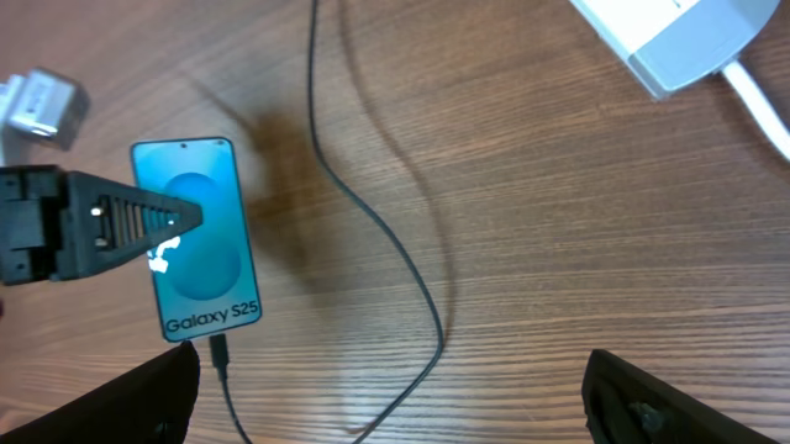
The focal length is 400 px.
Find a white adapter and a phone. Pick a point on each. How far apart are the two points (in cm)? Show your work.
White adapter: at (679, 38), depth: about 20.3 cm
Phone: at (201, 267), depth: about 28.5 cm
Gap in the image plane: about 31.0 cm
Depth gap = 28.5 - 20.3 = 8.2 cm
Distance = sqrt(gap in the image plane^2 + depth gap^2) = sqrt(31.0^2 + 8.2^2) = 32.1 cm
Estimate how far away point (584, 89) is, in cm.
24.4
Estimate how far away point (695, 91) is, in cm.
22.3
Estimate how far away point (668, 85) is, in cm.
20.9
